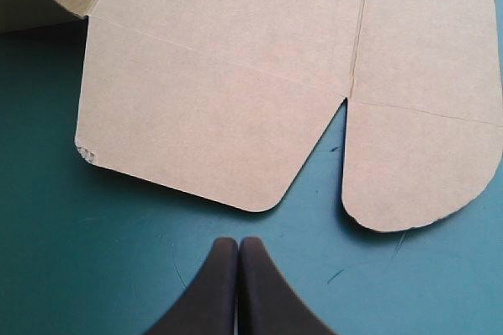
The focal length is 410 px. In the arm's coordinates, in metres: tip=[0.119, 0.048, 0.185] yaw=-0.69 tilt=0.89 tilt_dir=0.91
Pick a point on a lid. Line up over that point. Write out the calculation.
Lid: at (218, 119)
Where the gripper would land: (239, 324)
Offset right in the picture ≈ -0.015 m
Offset up in the picture ≈ 0.125 m
Picture right, in the arm's axes = (cos(yaw), sin(yaw)) = (cos(-0.69), sin(-0.69)) = (0.771, -0.637)
Picture up, in the arm's axes = (-sin(yaw), cos(yaw)) = (0.637, 0.771)
Move = offset right × picture right + offset up × picture up = -0.015 × (0.771, -0.637) + 0.125 × (0.637, 0.771) = (0.068, 0.106) m
New position = tip + move = (0.119, 0.048) + (0.068, 0.106) = (0.187, 0.154) m
Distance to move = √(0.068² + 0.106²) = 0.126 m
Lined up to begin with (within 0.02 m)? 0.126 ≥ 0.02, so no
